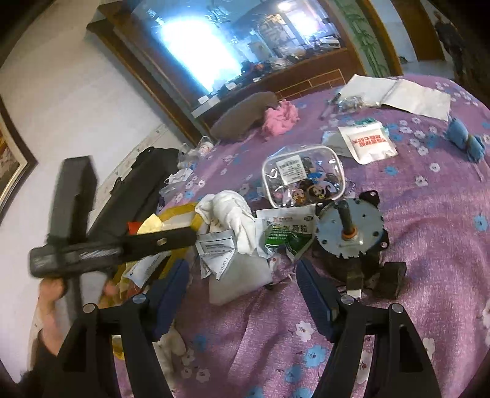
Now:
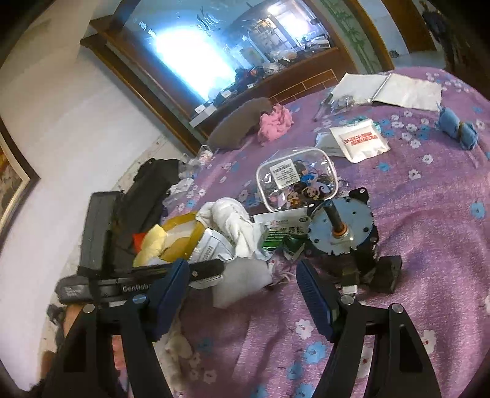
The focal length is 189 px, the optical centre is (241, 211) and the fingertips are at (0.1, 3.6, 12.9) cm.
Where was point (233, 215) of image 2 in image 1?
[235, 208]
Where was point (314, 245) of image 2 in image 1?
[321, 246]
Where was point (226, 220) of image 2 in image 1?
[227, 214]
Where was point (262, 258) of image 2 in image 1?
[263, 256]
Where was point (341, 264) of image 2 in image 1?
[346, 267]
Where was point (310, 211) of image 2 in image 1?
[318, 210]
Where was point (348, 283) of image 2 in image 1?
[352, 288]
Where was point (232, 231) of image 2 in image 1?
[233, 225]
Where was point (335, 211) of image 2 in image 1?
[348, 213]
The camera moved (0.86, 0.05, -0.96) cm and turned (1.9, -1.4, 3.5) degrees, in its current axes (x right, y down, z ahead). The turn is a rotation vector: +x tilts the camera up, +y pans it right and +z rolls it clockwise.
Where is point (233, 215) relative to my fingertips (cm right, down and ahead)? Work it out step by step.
Match in image 1: (235, 208)
Lens distortion: small
Corrected for the turn = (235, 208) rotated by (-1.9, 1.4, -3.5) degrees = (240, 214)
Parallax in x = 240 - 233 = 7 px, too small to triangulate
Depth by eye ≈ 24.1 cm
Right of the camera = (x - centre x) * depth / focal length = (233 - 241) * 24.1 / 189 = -1.0 cm
Down from the camera = (y - centre y) * depth / focal length = (215 - 211) * 24.1 / 189 = 0.5 cm
From the fingertips = (right, down, depth) - fingertips = (-1.0, 0.5, 24.1) - (0.1, 3.6, 12.9) = (-1.1, -3.1, 11.2) cm
Between the fingers? no
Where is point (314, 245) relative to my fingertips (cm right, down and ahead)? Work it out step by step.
Match in image 1: (321, 246)
Lens distortion: too large to triangulate
Depth by eye ≈ 14.1 cm
Right of the camera ≈ 5.8 cm
Down from the camera ≈ 2.7 cm
From the fingertips = (right, down, depth) - fingertips = (5.8, 2.7, 14.1) - (0.1, 3.6, 12.9) = (5.7, -0.9, 1.2) cm
Between the fingers? no
